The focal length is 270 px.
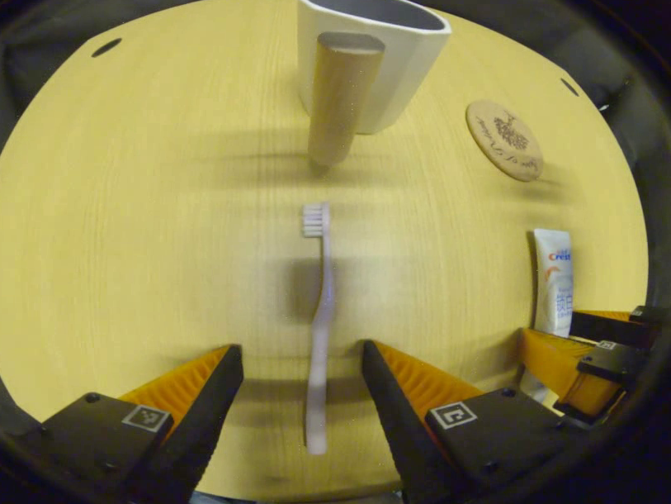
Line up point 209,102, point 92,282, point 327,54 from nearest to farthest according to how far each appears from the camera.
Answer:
1. point 327,54
2. point 92,282
3. point 209,102

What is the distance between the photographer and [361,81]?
0.079 meters

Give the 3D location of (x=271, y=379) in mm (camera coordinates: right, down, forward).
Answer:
(-37, 94, 149)

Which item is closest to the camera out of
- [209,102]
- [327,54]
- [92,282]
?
[327,54]

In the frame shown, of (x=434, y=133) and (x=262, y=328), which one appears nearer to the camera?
(x=262, y=328)

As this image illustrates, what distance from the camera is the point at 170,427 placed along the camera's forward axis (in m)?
0.058

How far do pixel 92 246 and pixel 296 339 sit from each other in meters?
0.172

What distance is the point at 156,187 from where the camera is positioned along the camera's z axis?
0.498 feet

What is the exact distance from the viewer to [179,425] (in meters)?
0.061

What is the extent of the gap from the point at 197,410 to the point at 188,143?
0.194 meters

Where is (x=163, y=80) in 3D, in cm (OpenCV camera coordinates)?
(-16.0, -19.2, 16.4)

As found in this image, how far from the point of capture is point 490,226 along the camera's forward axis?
0.188 meters

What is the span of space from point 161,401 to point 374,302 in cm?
13.5

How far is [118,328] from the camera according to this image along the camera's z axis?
13.3cm

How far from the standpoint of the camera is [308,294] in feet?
0.525

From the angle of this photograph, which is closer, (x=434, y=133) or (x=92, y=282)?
(x=92, y=282)

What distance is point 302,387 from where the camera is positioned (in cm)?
15.1

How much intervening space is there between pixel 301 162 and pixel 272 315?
117 mm

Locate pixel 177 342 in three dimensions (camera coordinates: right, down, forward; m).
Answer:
(-0.100, 0.070, 0.141)

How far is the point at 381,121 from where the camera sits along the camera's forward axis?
6.70 inches

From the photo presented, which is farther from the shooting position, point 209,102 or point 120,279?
point 209,102

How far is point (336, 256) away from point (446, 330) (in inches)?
3.99

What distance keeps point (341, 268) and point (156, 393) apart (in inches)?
5.14
